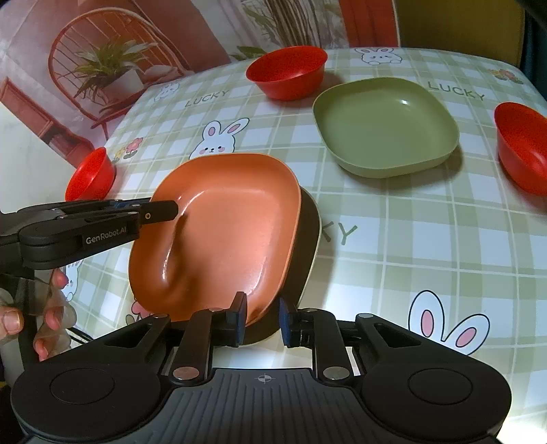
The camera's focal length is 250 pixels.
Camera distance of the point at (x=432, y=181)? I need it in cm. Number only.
20.9

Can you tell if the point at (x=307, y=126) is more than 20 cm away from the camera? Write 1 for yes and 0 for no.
1

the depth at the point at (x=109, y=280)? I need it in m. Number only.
0.304

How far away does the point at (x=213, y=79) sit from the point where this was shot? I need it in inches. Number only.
18.2

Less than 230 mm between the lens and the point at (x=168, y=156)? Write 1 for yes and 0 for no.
0

